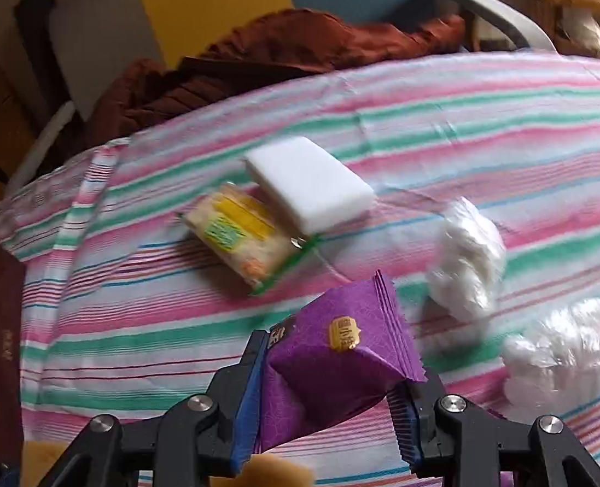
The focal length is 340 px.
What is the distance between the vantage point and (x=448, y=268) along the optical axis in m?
0.162

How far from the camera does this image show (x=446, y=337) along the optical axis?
6.54 inches

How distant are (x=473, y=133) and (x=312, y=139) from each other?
5.62 inches

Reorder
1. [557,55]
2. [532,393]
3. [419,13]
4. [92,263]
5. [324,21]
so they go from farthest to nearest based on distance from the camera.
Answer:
[419,13]
[324,21]
[557,55]
[92,263]
[532,393]

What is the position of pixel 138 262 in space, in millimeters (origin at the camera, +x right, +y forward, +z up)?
(-135, 258, -15)

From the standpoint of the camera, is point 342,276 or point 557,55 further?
point 557,55

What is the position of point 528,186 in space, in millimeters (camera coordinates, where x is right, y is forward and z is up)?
(168, 206, 44)

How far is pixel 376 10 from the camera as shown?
2.277ft

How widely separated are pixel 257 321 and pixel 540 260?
184 mm

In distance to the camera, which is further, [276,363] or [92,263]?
[92,263]

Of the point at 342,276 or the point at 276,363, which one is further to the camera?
the point at 342,276

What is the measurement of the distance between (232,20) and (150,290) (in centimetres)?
78.6

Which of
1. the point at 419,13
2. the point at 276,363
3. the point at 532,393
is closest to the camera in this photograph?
the point at 276,363

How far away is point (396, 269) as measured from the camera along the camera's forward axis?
0.654 ft

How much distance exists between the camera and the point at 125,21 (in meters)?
0.703

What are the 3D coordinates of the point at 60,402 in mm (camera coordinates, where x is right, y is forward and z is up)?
(-196, 198, -125)

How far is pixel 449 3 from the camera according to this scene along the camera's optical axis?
0.658 m

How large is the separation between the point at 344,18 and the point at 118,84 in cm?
56.4

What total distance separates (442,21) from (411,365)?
1.885 ft

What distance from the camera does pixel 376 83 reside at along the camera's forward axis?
12.73 inches

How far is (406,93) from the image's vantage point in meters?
0.302

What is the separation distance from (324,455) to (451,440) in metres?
0.104

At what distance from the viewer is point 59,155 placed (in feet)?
2.834
